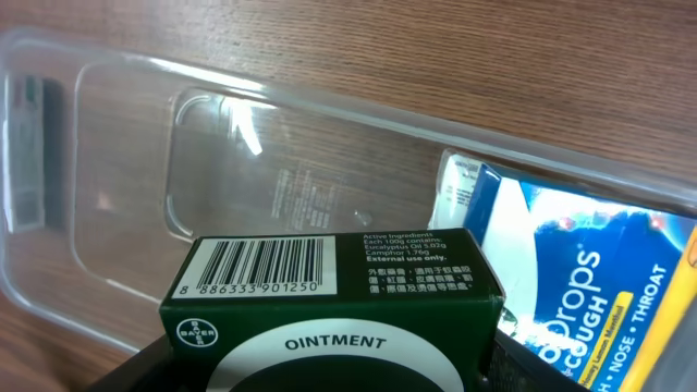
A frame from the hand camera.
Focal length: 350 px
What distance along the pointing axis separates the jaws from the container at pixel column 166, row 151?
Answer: around 16.7 cm
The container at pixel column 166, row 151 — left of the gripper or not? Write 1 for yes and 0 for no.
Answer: 1
